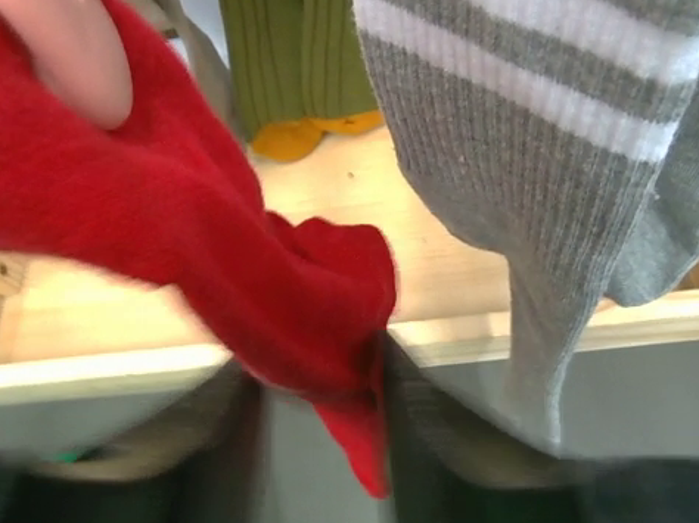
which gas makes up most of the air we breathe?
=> nitrogen
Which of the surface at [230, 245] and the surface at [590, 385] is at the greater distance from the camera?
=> The surface at [590, 385].
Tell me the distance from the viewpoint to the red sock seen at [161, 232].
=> 85 mm.
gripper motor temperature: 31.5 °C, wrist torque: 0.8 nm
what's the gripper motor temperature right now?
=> 31.5 °c
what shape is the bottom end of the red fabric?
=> it narrows down to a point.
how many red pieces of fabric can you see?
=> just one
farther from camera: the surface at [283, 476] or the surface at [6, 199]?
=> The surface at [283, 476].
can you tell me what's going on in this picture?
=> a gripper is holding a piece of red fabric, with grey and white striped socks and olive ones with yellow ends hanging by some light wood.
